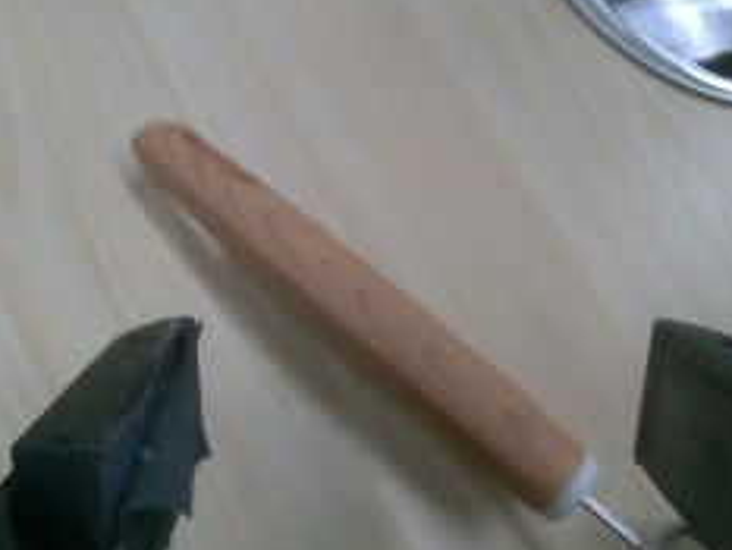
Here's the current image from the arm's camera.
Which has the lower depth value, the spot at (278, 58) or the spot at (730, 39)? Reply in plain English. The nearer to the camera, of the spot at (278, 58) and the spot at (730, 39), is the spot at (278, 58).
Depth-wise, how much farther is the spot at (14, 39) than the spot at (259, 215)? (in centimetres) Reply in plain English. The depth of the spot at (14, 39) exceeds that of the spot at (259, 215) by 2.3 cm.
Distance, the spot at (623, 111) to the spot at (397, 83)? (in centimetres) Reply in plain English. Measured point to point, the spot at (623, 111) and the spot at (397, 83) are 8.0 cm apart.
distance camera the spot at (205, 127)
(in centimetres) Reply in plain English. From the viewpoint of this photo, the spot at (205, 127) is 17.7 cm away.
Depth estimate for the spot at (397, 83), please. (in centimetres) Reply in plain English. In this image, the depth of the spot at (397, 83) is roughly 20.3 cm.
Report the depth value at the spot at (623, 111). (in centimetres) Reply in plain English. The spot at (623, 111) is at a depth of 22.8 cm.
